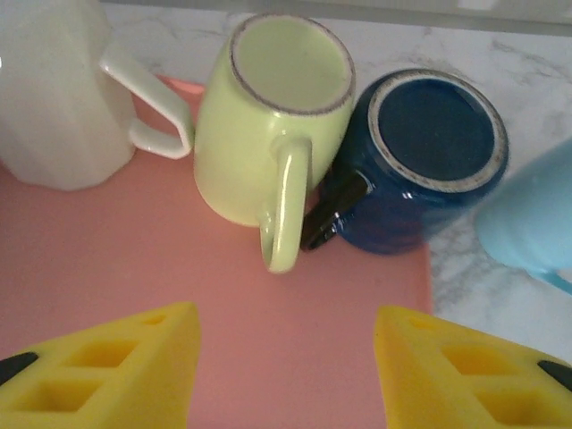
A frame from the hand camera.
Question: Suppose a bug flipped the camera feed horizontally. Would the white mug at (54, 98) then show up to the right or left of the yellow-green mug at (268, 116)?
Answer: right

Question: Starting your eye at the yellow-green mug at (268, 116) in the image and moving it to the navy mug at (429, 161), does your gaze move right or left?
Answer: right

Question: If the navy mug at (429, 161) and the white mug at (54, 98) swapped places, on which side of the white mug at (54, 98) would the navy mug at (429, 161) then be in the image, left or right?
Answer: left

